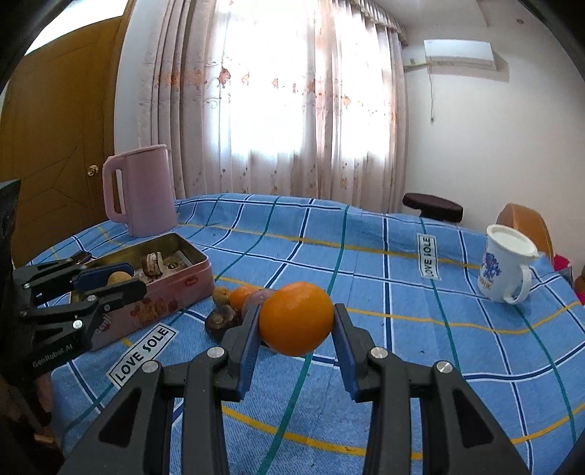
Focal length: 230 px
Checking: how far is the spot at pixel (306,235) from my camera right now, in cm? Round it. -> 41 cm.
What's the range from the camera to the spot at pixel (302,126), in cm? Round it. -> 130 cm.
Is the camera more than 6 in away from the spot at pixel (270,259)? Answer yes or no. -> Yes.
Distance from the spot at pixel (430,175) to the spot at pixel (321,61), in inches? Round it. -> 64 in.
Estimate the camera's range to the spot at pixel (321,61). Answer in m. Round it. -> 1.12 m.
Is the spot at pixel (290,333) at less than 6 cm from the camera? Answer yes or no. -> No.
